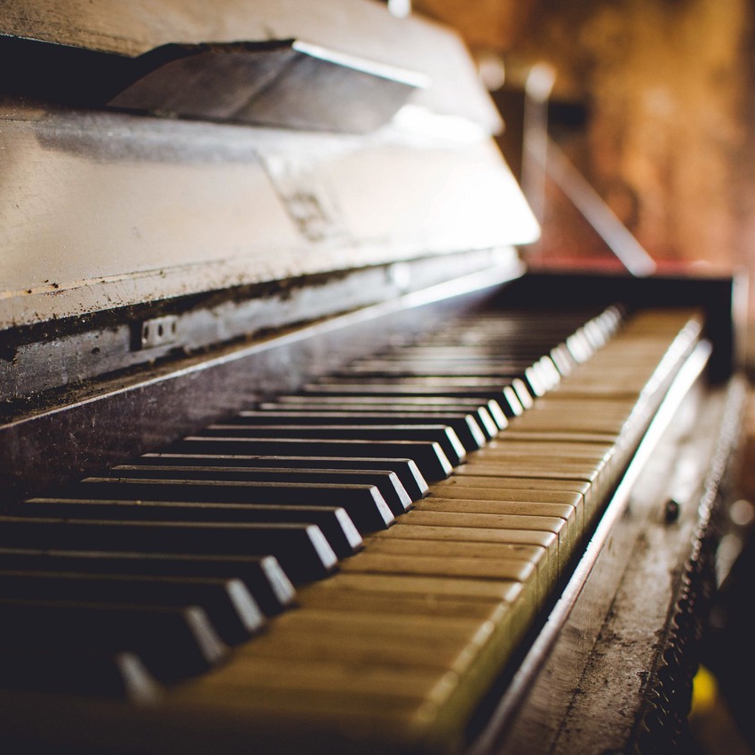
Query: Of the piano key located at 74,588 and the yellowed key located at 476,538, which has the smaller depth?
Result: The piano key
